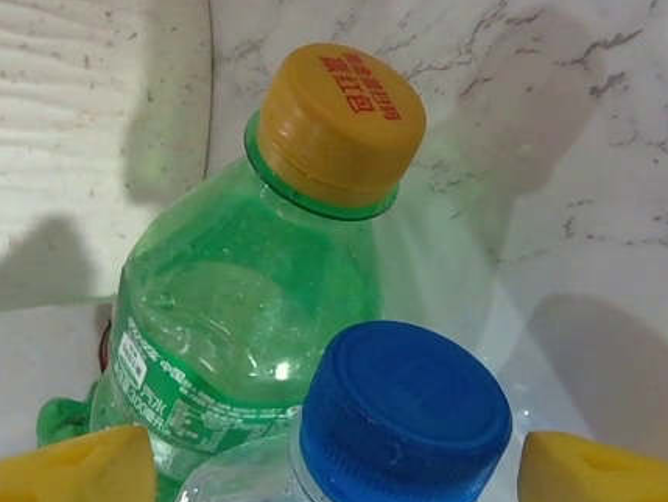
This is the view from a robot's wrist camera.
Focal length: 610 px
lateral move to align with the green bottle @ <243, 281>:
0.019 m to the left.
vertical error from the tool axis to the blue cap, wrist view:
0.011 m up.
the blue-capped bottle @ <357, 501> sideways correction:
0.003 m to the right.
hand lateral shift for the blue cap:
0.009 m to the right.
